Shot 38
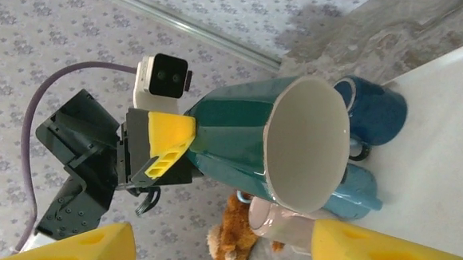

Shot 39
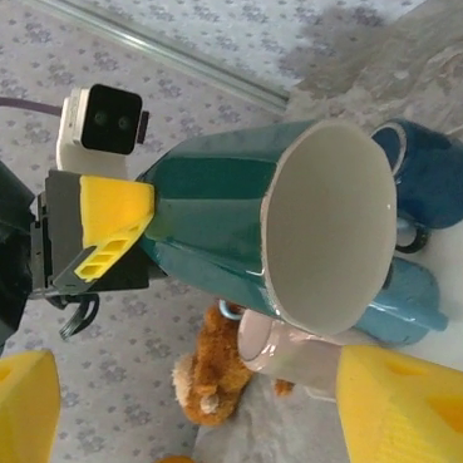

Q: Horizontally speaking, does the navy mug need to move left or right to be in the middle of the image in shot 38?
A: left
